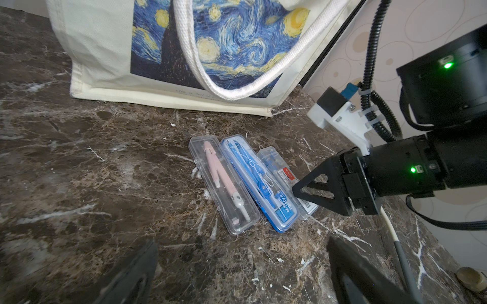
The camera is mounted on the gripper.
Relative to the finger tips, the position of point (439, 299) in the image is lower.
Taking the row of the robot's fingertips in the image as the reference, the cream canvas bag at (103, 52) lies above it.
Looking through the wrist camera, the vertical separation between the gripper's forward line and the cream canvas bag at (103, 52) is 0.09 m up.
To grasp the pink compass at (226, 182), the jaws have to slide left.
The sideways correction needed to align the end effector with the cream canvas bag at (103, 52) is 0.15 m to the left.
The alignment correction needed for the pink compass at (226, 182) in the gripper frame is 0.02 m to the left and 0.05 m down.
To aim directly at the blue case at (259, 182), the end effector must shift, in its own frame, down.
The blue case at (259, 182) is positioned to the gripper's right.
